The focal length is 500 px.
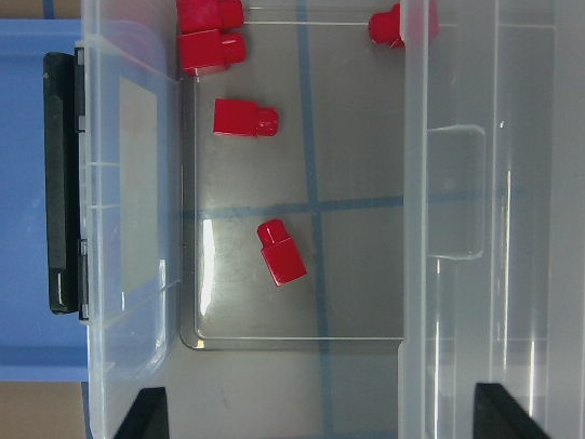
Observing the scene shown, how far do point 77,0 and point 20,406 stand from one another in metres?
0.396

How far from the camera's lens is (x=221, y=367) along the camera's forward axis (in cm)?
49.2

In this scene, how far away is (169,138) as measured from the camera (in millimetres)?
437

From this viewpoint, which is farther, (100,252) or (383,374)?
(383,374)

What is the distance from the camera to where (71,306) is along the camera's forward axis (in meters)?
0.338

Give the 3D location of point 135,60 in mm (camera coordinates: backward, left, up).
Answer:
(-362, 114, 116)

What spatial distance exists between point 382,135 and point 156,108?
211 mm

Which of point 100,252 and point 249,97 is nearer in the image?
point 100,252

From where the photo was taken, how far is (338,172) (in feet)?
1.585

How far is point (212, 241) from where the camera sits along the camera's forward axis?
0.483 metres

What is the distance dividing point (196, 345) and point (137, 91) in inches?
9.92

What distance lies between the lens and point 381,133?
481 mm

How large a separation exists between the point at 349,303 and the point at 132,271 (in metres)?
0.221

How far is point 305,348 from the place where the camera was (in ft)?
1.622

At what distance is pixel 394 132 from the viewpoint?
48.1 centimetres

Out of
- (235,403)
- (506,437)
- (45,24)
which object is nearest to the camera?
(506,437)

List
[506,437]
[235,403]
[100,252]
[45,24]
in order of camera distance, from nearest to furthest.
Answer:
[506,437], [100,252], [45,24], [235,403]

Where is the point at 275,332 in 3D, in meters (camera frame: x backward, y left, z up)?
(-0.492, 0.017, -0.111)

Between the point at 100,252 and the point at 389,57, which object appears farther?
the point at 389,57

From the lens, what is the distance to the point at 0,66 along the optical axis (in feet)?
1.510

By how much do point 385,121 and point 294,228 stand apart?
0.439 ft

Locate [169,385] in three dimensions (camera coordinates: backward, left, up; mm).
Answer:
(-489, 121, -162)

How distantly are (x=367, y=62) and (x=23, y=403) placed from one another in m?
0.472
